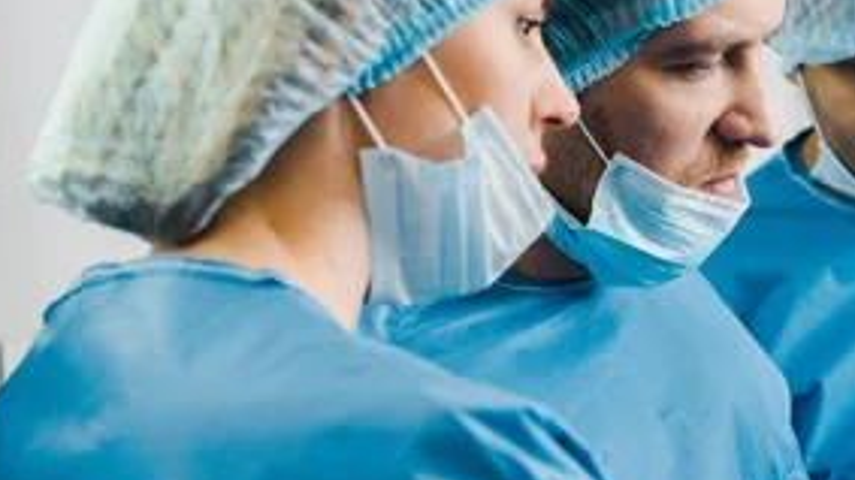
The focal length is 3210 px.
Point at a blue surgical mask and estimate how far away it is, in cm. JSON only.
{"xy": [448, 209], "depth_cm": 194.8}
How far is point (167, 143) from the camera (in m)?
1.880
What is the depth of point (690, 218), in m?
2.345
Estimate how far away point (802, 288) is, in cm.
275.3
